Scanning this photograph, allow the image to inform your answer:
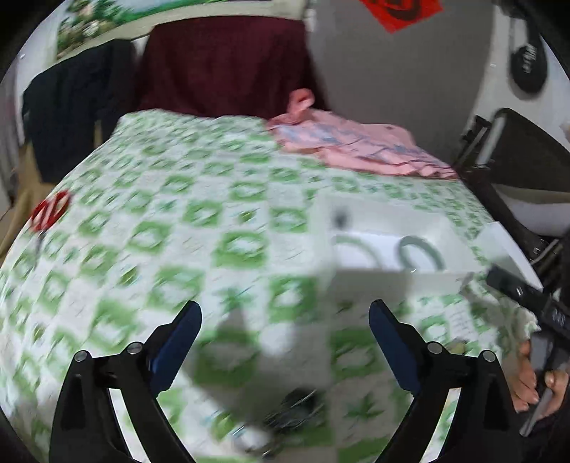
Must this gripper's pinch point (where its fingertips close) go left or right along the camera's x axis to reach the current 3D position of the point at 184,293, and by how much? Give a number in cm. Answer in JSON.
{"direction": "left", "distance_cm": 7.9}

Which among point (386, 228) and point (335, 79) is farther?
point (335, 79)

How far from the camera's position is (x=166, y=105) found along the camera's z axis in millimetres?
420

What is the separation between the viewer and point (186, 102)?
1.399ft

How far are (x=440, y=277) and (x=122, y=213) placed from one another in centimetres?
33.7

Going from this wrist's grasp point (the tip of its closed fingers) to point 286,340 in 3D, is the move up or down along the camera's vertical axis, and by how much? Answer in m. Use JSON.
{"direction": "down", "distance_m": 0.035}

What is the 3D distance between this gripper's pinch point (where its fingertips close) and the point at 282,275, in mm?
56

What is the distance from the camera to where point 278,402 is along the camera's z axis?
113mm

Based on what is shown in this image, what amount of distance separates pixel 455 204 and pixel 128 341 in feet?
1.887

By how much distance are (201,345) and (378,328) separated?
11.3 cm

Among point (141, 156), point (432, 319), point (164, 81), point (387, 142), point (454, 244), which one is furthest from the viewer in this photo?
point (387, 142)

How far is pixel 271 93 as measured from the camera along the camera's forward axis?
0.427 meters

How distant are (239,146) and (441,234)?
343 mm

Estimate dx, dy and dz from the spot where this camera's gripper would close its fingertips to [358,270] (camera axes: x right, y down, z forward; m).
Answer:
(0.050, -0.016, 0.014)

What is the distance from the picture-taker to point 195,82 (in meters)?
0.394

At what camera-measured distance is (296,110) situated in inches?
17.61

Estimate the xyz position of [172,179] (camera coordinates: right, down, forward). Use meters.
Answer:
(-0.151, -0.084, 0.257)

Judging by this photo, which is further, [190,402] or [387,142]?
[387,142]

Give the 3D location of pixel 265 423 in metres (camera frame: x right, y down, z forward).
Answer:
(-0.013, 0.112, 0.102)

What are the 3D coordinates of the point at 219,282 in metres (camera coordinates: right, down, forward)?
(-0.053, 0.032, 0.169)

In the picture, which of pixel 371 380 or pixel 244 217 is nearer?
pixel 371 380

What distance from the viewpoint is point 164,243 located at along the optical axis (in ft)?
0.605

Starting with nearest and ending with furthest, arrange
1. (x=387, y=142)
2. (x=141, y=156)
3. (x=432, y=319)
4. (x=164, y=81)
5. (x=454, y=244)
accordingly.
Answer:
1. (x=432, y=319)
2. (x=454, y=244)
3. (x=141, y=156)
4. (x=164, y=81)
5. (x=387, y=142)

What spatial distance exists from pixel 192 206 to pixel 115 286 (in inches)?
4.76

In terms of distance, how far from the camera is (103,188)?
224mm

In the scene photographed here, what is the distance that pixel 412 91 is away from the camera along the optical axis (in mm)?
557

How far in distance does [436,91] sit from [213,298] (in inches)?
37.74
